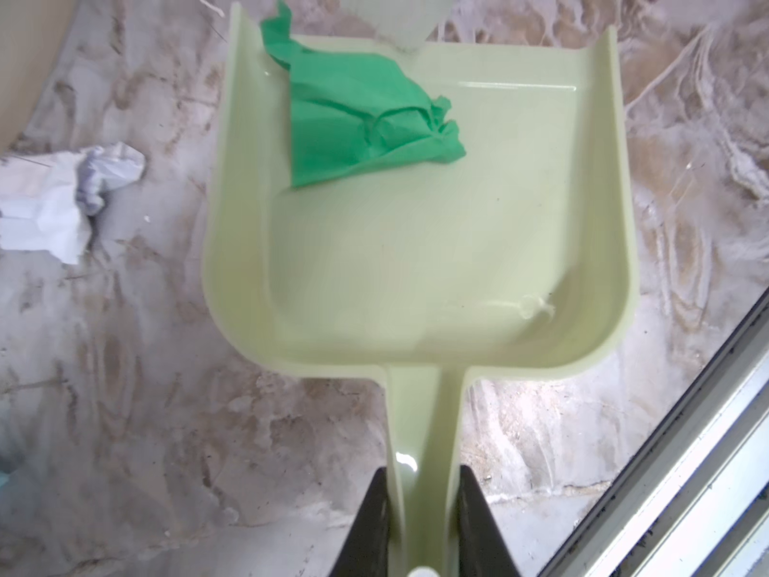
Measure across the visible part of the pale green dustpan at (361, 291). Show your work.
Physical size ≈ 11.3 cm
Endpoints: (203, 282), (632, 309)
Size in the image = √((632 − 203)² + (309 − 282)²) = 430 px
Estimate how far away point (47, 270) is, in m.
0.174
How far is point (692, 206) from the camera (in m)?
0.162
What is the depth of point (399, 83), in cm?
11.6
